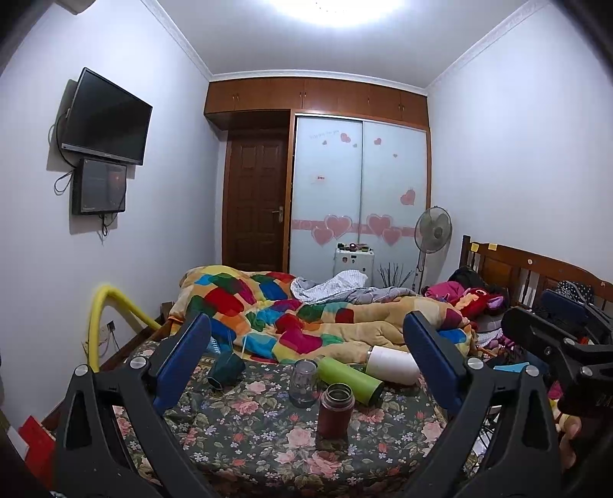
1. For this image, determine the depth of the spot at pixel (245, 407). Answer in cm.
about 41.7 centimetres
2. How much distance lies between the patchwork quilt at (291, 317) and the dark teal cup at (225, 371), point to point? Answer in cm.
about 49.7 centimetres
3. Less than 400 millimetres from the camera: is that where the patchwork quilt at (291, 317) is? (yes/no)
no
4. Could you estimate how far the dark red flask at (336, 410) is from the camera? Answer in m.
about 0.318 metres
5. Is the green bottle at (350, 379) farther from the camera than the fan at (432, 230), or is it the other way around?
the fan
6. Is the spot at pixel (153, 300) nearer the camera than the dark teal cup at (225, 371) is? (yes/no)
no
